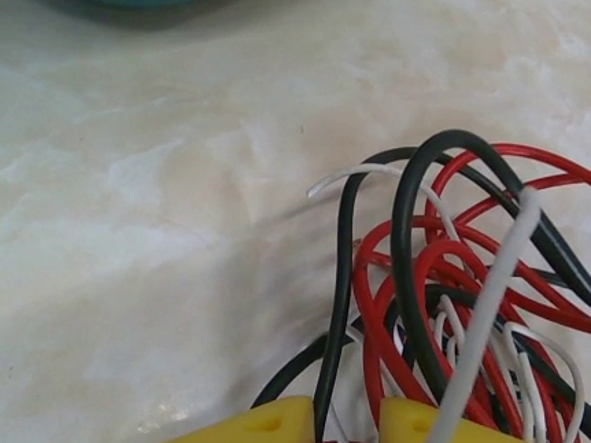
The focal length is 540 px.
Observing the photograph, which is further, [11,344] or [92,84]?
[92,84]

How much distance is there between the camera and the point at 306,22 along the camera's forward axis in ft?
0.57

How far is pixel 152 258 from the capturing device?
5.15 inches

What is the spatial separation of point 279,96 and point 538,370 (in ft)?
0.34

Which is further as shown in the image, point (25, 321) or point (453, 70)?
point (453, 70)

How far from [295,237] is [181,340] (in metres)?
0.04

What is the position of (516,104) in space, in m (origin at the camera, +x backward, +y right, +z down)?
(-0.197, 0.083, -0.044)

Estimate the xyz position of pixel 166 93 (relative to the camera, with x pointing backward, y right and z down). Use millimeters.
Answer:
(-147, -34, -34)

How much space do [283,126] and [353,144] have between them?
0.02 metres

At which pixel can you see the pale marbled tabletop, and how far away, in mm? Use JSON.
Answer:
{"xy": [119, 236], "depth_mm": 130}

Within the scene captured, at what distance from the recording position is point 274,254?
14.2 centimetres

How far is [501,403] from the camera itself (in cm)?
11.6

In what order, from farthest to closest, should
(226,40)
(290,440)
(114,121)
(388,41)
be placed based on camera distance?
(388,41), (226,40), (114,121), (290,440)

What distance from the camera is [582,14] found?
0.772 ft

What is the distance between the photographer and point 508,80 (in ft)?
0.66

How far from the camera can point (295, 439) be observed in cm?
7.4

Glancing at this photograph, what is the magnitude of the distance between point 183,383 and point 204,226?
0.04 metres

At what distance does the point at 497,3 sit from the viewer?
0.21m
